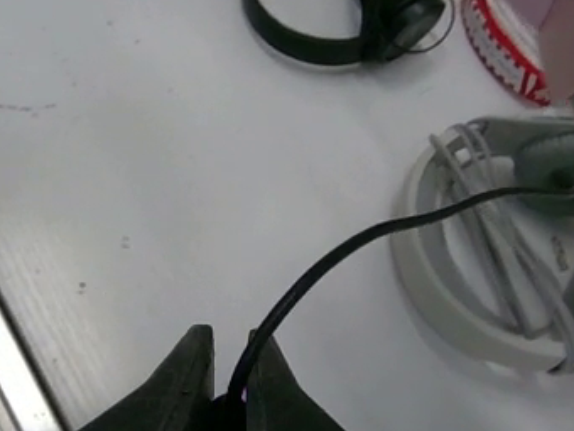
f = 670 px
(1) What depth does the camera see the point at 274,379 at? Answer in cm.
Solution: Its depth is about 10.7 centimeters.
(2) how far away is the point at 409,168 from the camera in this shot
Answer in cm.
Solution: The depth is 53.1 centimeters.
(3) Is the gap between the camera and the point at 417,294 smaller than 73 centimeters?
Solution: yes
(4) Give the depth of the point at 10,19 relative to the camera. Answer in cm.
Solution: 49.1 centimeters.
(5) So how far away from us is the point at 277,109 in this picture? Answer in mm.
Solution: It's 521 millimeters away.
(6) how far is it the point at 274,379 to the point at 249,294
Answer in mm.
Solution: About 333 millimeters apart.
